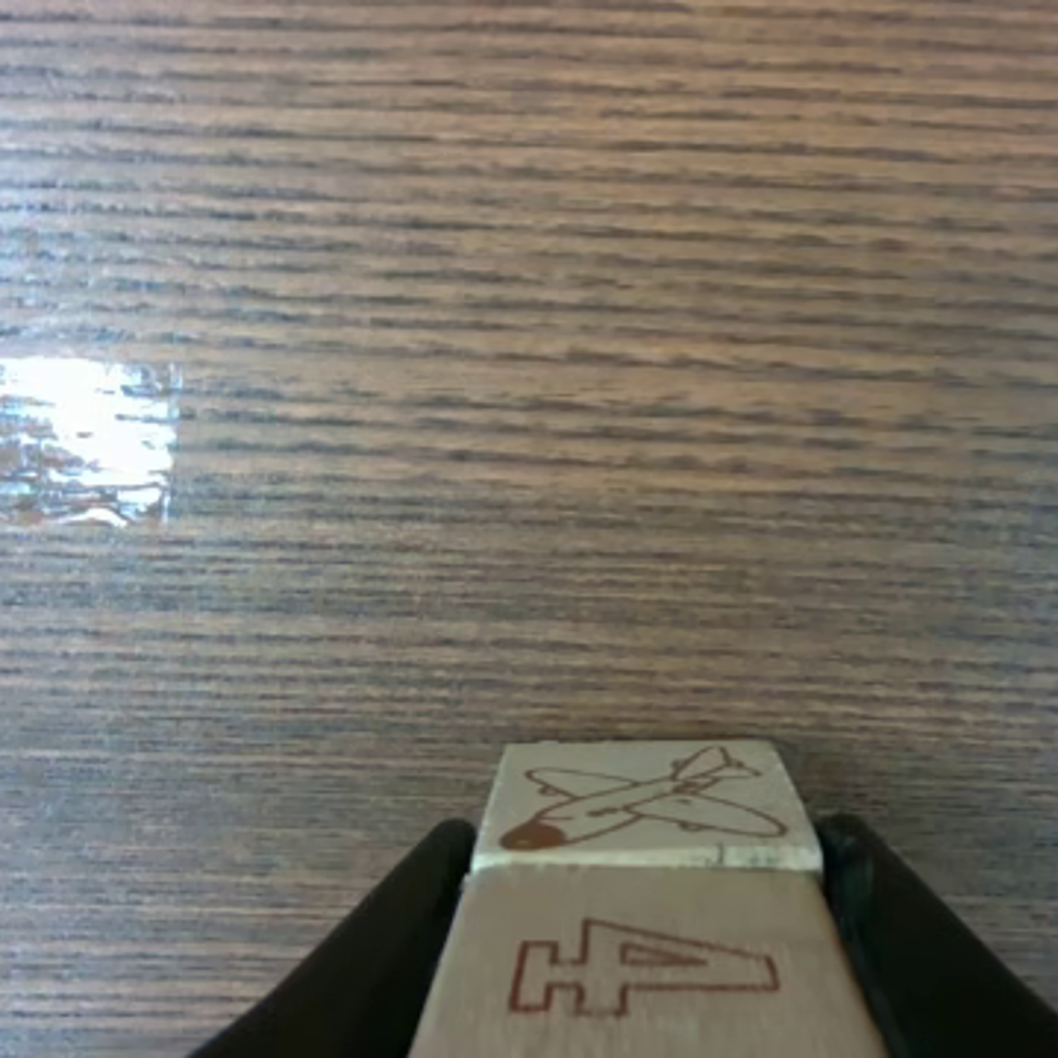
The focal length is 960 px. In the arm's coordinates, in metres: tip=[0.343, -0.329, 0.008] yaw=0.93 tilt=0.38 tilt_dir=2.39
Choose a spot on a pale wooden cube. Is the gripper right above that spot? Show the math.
Pale wooden cube: at (650, 806)
Going straight down, the gripper lands at: (644, 868)
Error right in the picture ≈ 0.000 m
Error up in the picture ≈ 0.006 m
Picture right, in the arm's axes = (cos(yaw), sin(yaw)) = (cos(0.93), sin(0.93)) = (0.598, 0.802)
Picture up, in the arm's axes = (-sin(yaw), cos(yaw)) = (-0.802, 0.598)
Move = error right × picture right + error up × picture up = 0.000 × (0.598, 0.802) + 0.006 × (-0.802, 0.598) = (-0.005, 0.004) m
New position = tip + move = (0.343, -0.329) + (-0.005, 0.004) = (0.338, -0.325) m
Distance to move = √((-0.005)² + 0.004²) = 0.006 m
Lined up (within 0.02 m)? 0.006 < 0.02, so yes
